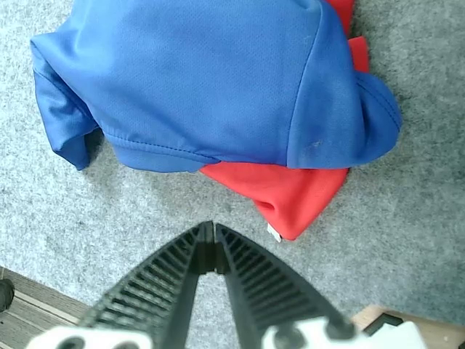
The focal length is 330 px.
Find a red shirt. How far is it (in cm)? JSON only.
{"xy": [290, 196], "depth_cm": 23.6}
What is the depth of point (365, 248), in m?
0.244
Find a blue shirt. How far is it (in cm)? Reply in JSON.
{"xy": [211, 81], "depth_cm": 19.8}
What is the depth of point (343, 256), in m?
0.249
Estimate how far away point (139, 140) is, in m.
0.232
